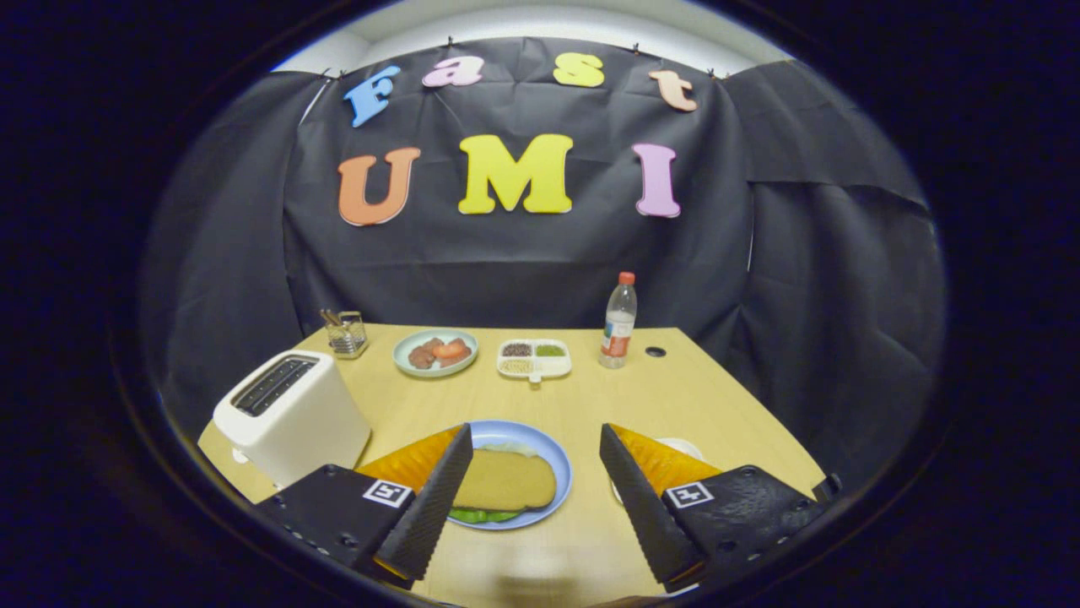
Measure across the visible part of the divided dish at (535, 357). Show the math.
Real span: about 16.7 cm
Opposite edges: (496, 361), (571, 361)
Apparent span = 571 - 496 = 75 px
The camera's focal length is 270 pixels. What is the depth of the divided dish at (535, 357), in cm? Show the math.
Distance from the camera = focal length * real span / apparent span = 270 * 16.7 / 75 = 60.1 cm
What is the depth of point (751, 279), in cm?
83.5
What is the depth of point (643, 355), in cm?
66.8
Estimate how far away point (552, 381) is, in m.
0.543
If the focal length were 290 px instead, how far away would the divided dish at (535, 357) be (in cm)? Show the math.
Distance from the camera = focal length * real span / apparent span = 290 * 16.7 / 75 = 64.6 cm
